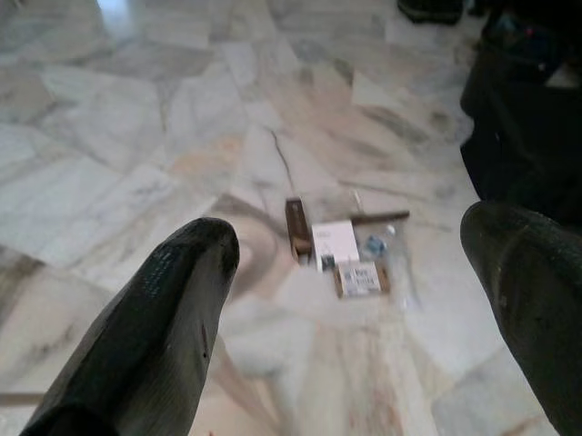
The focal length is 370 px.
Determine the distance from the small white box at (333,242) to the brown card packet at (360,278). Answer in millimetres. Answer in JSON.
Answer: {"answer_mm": 121}
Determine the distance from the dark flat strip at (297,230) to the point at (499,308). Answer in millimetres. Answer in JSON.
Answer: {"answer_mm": 894}
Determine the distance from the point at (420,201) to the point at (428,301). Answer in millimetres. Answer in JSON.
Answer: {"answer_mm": 328}
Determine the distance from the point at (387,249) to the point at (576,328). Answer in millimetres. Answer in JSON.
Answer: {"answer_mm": 946}
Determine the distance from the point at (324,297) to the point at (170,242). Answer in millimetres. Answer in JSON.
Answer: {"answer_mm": 856}
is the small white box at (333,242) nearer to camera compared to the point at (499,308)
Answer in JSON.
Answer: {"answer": false}
